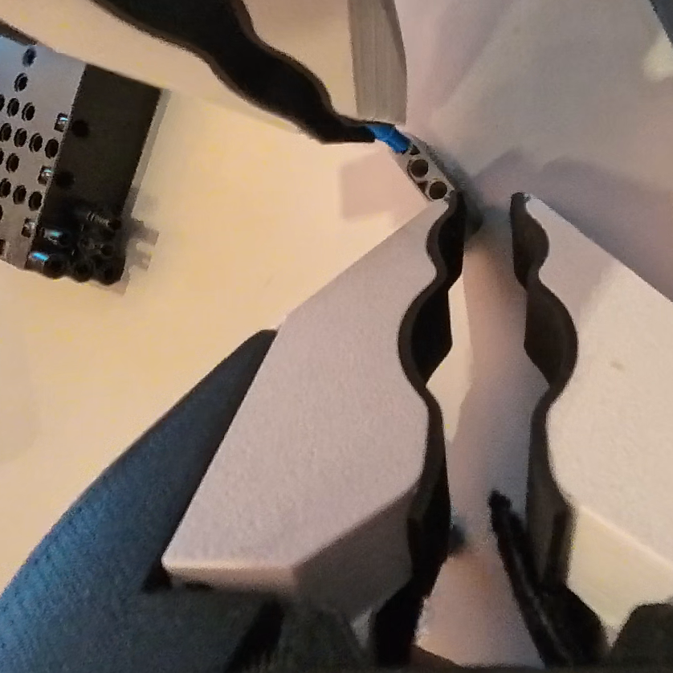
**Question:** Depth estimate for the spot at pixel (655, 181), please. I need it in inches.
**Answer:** Roughly 5.0 inches.

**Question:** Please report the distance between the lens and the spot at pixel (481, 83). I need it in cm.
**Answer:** Roughly 15.3 centimeters.

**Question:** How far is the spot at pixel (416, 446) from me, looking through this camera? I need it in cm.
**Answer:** Roughly 7.8 centimeters.

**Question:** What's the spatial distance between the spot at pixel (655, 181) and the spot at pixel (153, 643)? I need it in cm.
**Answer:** Roughly 12.0 centimeters.

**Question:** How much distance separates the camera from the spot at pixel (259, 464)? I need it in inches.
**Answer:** Roughly 3.2 inches.

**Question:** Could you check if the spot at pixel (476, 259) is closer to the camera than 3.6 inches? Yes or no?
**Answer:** No.

